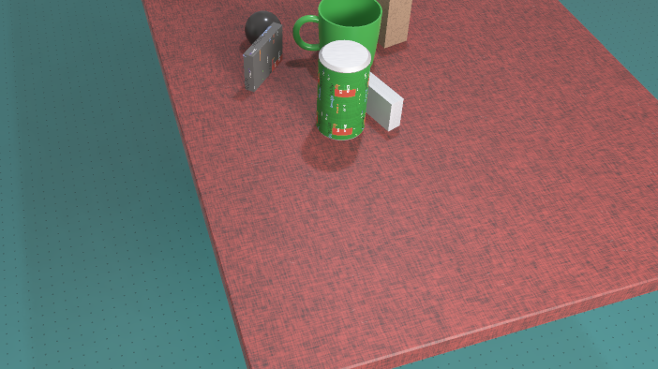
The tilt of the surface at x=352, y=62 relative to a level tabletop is 1 deg.
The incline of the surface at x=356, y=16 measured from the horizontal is 86 deg.
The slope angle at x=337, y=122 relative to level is 90 deg.
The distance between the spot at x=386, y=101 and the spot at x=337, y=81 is 9 centimeters.
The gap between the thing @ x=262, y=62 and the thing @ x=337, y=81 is 11 centimeters.
